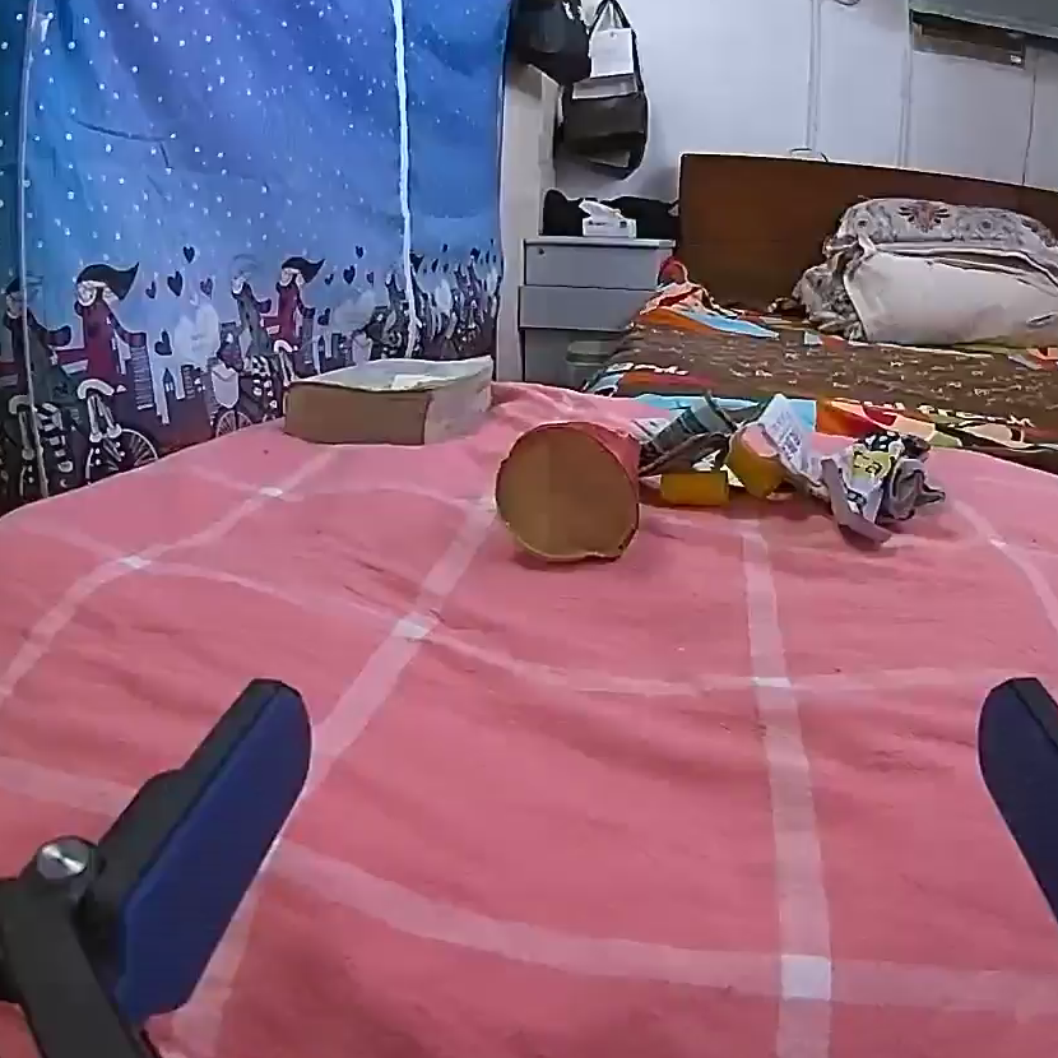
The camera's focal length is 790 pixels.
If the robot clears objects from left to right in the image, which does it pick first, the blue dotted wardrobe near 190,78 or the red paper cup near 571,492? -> The blue dotted wardrobe.
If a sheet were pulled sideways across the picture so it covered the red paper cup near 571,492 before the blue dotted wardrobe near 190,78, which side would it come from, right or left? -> Right.
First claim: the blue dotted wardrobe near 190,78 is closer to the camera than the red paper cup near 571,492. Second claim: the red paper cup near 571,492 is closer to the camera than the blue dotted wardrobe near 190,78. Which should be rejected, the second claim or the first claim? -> The first claim.
